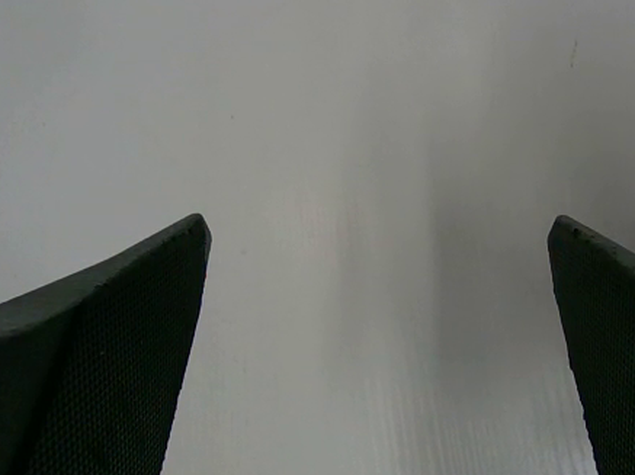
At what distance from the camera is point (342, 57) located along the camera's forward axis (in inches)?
11.34

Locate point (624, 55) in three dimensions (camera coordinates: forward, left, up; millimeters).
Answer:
(203, -117, 70)

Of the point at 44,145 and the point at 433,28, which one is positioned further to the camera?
the point at 44,145

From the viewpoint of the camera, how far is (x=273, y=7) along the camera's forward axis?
1.074ft

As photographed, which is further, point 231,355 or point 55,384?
point 231,355

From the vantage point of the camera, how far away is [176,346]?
4.72 inches

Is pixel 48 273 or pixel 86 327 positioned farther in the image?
pixel 48 273

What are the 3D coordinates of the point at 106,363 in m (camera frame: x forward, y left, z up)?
(0.094, 0.033, -0.020)

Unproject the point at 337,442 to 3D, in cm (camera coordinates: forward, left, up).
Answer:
(24.6, -0.9, -8.7)

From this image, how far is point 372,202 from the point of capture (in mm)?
259

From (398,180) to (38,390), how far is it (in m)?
0.195

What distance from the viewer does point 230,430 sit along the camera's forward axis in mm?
283

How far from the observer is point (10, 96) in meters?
0.505

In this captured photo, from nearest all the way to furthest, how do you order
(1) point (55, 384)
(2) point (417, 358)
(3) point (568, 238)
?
(1) point (55, 384) → (3) point (568, 238) → (2) point (417, 358)

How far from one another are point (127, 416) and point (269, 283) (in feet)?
0.615

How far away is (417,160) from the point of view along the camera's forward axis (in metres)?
0.249

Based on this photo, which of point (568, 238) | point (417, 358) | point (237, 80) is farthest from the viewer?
point (237, 80)

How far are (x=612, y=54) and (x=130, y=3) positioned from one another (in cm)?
34.8

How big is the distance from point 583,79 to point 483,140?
0.151 feet

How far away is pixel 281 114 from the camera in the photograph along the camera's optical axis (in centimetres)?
30.6

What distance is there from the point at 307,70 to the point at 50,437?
0.824 ft

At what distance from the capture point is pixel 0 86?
521mm

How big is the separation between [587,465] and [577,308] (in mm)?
98
